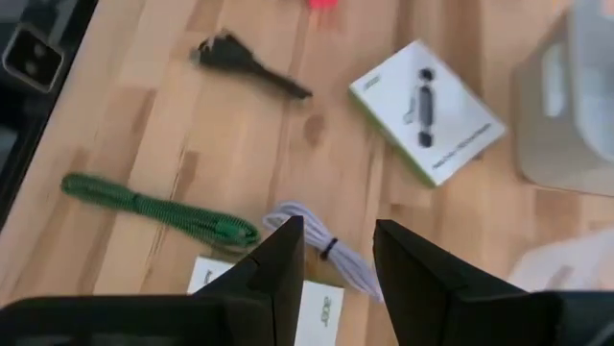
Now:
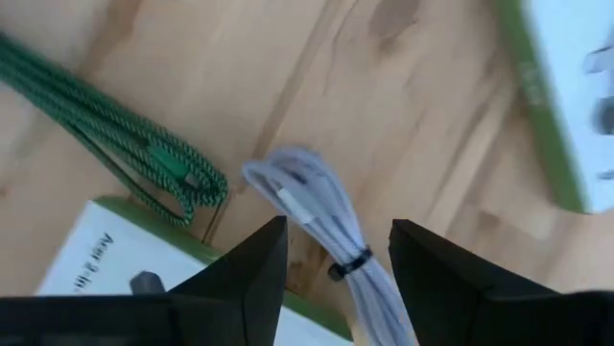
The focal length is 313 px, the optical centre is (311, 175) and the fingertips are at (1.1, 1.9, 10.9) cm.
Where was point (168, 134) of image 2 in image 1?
[224, 214]
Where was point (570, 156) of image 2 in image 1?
[415, 162]
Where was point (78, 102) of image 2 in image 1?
[181, 213]
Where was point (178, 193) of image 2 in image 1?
[236, 241]
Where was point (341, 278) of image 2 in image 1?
[326, 257]
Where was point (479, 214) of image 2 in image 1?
[390, 206]
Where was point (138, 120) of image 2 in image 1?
[209, 212]
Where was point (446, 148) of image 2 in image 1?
[361, 179]
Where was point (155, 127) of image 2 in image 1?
[218, 213]
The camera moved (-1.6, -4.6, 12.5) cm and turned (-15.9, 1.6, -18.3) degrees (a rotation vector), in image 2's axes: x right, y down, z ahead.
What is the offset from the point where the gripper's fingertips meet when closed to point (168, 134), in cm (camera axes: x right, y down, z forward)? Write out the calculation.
In image 1: (224, 214)
Lens distortion: small
With the camera's turn undone = (224, 214) rotated by (15.9, -1.6, 18.3) degrees = (219, 96)
Disparity in x = 219 - 168 = 51 px
Pixels from centre = 219 - 311 = -92 px
Depth = (focal length * move right - pixels from centre * move ahead) / disparity = (313 * (-1.6) - (-92) * 12.5) / 51 = (-500.8 - (-1150)) / 51 = 649.2 / 51 = 12.7 cm
Right of the camera = (x - centre x) * depth / focal length = (168 - 311) * 12.7 / 313 = -5.8 cm
Down from the camera = (y - centre y) * depth / focal length = (134 - 175) * 12.7 / 313 = -1.7 cm
From the fingertips = (right, down, depth) - fingertips = (-5.8, -1.7, 12.7) - (1.1, 1.9, 10.9) = (-6.9, -3.6, 1.8) cm
Is that point where the fingertips would close? no
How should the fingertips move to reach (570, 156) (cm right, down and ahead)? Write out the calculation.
In image 1: (415, 162)
Lens distortion: small
With the camera's turn undone = (415, 162) rotated by (15.9, -1.6, 18.3) degrees = (422, 108)
Disparity in x = 422 - 570 = -148 px
Pixels from centre = 422 - 311 = 111 px
Depth = (focal length * move right - pixels from centre * move ahead) / disparity = (313 * (-1.6) - 111 * 12.5) / (-148) = (-500.8 - 1387.5) / (-148) = -1888.3 / (-148) = 12.8 cm
Right of the camera = (x - centre x) * depth / focal length = (570 - 311) * 12.8 / 313 = 10.6 cm
Down from the camera = (y - centre y) * depth / focal length = (156 - 175) * 12.8 / 313 = -0.8 cm
From the fingertips = (right, down, depth) - fingertips = (10.6, -0.8, 12.8) - (1.1, 1.9, 10.9) = (9.5, -2.7, 1.9) cm
Is that point where the fingertips would close? no
